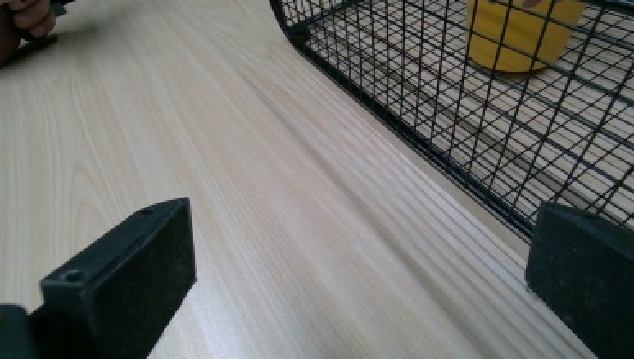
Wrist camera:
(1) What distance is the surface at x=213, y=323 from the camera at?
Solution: Approximately 16.3 centimeters.
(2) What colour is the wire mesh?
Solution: Black.
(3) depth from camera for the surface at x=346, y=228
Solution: Approximately 18.3 centimeters.
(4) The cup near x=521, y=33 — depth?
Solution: Approximately 19.9 centimeters.
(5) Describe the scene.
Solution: A pale wood-grain surface fills most of the view, with a black wire mesh basket at the upper right and a yellow cup-like object seen through the mesh. Two dark gripper fingers show at the lower left and right edges. Part of a hand holding something dark is visible in the top left corner.
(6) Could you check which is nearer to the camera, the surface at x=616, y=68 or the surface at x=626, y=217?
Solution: The surface at x=626, y=217.
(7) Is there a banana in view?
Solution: No, there isn't.
